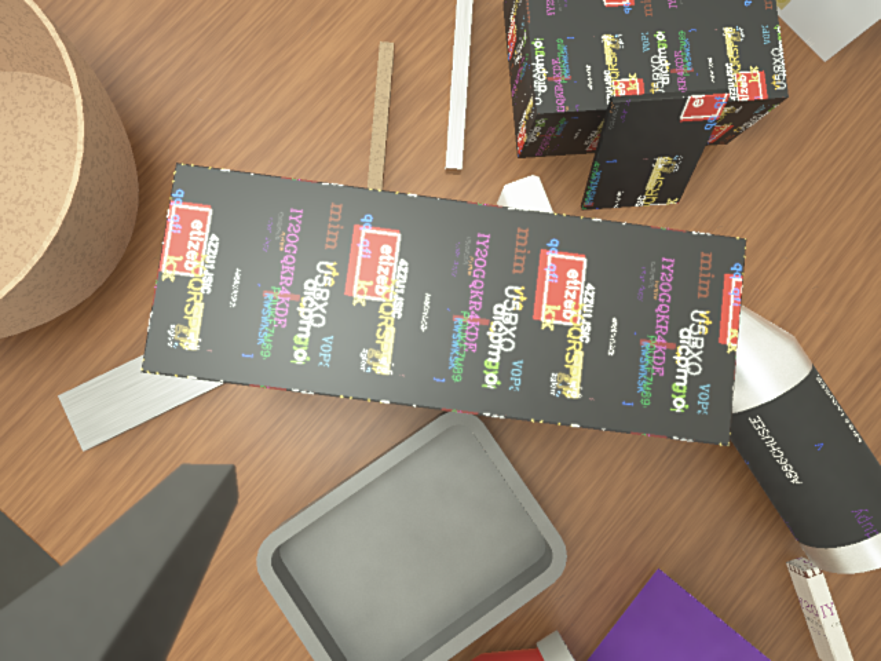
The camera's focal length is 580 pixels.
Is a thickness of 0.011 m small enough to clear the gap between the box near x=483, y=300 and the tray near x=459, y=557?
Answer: no
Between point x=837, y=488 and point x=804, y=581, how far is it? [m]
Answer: 0.072
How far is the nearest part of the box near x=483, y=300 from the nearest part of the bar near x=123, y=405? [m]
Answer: 0.016
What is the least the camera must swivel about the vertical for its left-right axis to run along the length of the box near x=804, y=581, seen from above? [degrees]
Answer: 73
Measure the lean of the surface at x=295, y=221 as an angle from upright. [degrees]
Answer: 90
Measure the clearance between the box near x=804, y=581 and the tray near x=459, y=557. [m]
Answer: 0.133
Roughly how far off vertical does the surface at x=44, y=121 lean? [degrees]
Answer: 90
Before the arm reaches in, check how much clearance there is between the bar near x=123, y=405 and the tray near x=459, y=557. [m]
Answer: 0.084
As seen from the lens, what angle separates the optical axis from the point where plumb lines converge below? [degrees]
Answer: 5
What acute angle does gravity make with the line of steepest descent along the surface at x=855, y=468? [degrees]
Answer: 80
